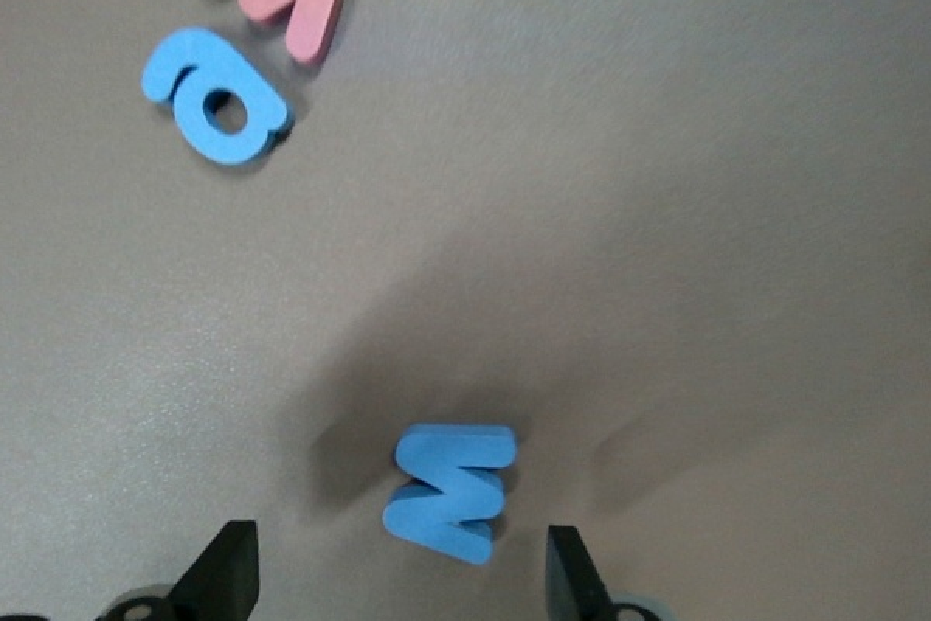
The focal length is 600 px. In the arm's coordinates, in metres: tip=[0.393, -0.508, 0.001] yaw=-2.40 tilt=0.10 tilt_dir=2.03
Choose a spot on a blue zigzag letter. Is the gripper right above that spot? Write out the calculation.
Blue zigzag letter: pixel (443, 516)
Spot straight below the gripper: (404, 545)
Error right in the image ≈ 0.011 m
Error up in the image ≈ 0.013 m
Image right, in the arm's axes = (cos(yaw), sin(yaw)) = (cos(-2.40), sin(-2.40)) = (-0.737, -0.675)
Image up, in the arm's axes = (-sin(yaw), cos(yaw)) = (0.675, -0.737)
Move = error right × image right + error up × image up = 0.011 × (-0.737, -0.675) + 0.013 × (0.675, -0.737) = (0.001, -0.017) m
New position = tip + move = (0.393, -0.508) + (0.001, -0.017) = (0.394, -0.525) m
Length of the move = √(0.001² + (-0.017)²) = 0.017 m
Lined up (within 0.02 m)? 0.017 < 0.02, so yes
